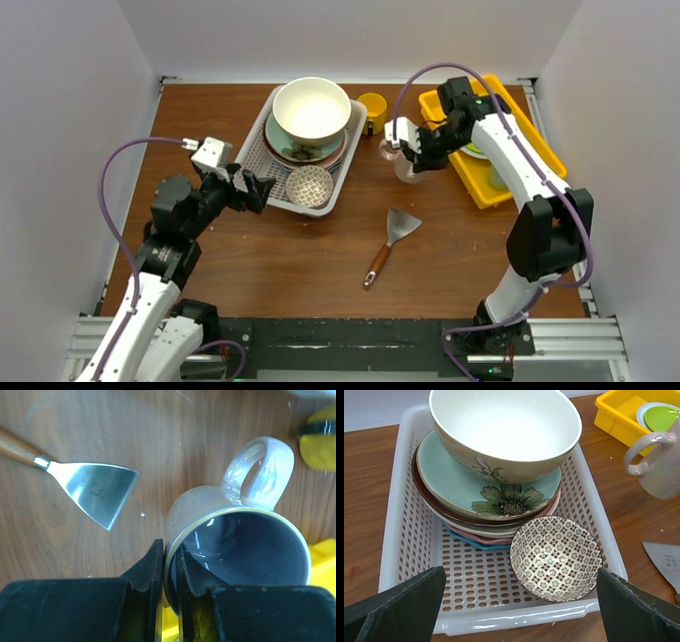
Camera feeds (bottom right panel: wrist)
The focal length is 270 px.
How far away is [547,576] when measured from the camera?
354mm

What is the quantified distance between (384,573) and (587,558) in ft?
0.771

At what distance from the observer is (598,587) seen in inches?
5.41

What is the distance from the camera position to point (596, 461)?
559 mm

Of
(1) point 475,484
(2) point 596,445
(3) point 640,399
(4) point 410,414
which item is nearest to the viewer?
(1) point 475,484

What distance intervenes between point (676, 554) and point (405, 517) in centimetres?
43.6

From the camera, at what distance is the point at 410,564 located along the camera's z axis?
315 millimetres

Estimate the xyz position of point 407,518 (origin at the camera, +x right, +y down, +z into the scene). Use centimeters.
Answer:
(-12.6, 0.3, 33.2)

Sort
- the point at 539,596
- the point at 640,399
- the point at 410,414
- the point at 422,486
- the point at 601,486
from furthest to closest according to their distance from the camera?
the point at 640,399 > the point at 601,486 > the point at 410,414 > the point at 422,486 > the point at 539,596

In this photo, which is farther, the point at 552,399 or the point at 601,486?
the point at 601,486

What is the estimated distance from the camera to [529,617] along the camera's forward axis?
0.257 m

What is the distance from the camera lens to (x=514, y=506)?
0.347 m

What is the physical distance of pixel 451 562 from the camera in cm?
39.2

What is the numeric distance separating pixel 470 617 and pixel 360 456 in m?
0.391

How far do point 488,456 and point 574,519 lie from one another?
0.174 metres

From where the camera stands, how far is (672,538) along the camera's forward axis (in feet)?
1.515

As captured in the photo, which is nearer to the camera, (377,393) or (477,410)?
(477,410)

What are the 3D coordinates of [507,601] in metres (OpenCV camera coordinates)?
(-0.007, 0.119, 0.367)

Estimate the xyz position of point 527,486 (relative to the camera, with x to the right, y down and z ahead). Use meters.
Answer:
(0.022, -0.042, 0.379)

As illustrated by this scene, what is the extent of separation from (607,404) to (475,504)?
1.536ft

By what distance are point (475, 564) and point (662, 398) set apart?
2.176ft

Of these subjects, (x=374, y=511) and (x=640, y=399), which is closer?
(x=374, y=511)

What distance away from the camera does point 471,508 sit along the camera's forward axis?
330mm
